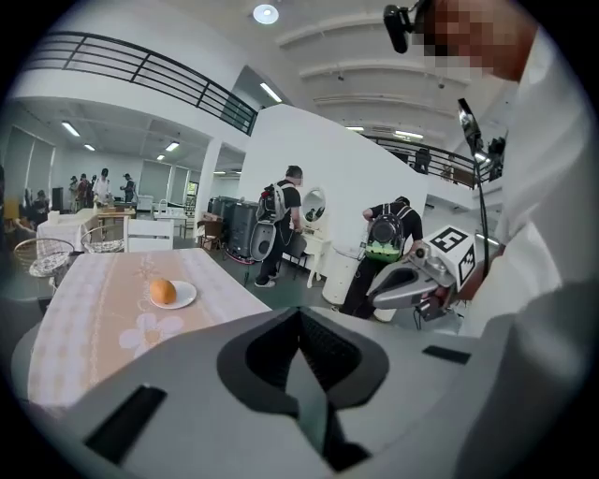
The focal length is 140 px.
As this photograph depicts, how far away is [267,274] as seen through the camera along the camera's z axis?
184.5 cm

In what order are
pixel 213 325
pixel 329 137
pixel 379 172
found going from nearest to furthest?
pixel 213 325, pixel 379 172, pixel 329 137

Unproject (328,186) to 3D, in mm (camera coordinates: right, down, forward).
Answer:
(514, -928, 2399)

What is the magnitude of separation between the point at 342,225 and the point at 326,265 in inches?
29.27

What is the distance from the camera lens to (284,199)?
1518 millimetres

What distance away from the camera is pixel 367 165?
2047 millimetres

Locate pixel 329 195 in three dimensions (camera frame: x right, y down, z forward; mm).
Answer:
(541, -769, 2391)

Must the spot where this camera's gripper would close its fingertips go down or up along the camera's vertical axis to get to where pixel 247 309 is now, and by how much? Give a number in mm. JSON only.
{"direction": "down", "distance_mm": 181}

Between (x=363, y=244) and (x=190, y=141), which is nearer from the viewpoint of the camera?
(x=363, y=244)

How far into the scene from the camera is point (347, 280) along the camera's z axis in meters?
1.72

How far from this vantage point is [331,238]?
240.8 cm

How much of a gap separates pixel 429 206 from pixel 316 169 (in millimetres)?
3706

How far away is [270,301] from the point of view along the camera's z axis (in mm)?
1624

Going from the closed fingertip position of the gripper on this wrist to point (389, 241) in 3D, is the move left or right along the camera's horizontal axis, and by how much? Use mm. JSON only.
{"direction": "right", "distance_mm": 777}

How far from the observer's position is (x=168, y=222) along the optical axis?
2.611ft

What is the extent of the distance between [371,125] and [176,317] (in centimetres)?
807.0

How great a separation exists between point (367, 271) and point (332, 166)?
1882mm

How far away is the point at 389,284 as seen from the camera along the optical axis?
21.8 centimetres

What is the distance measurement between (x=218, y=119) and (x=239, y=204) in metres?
2.38

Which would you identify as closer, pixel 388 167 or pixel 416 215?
pixel 416 215

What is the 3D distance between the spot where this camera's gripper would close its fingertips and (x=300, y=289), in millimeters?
2060

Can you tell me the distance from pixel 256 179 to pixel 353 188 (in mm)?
2260

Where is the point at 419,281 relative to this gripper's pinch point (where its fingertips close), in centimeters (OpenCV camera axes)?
(18.3, 1.4, 6.9)

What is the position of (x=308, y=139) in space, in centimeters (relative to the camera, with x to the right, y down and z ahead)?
(18.8, -200.2, 251.1)

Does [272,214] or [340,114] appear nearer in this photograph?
[272,214]

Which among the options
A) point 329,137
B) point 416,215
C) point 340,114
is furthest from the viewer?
point 340,114

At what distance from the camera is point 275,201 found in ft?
4.97
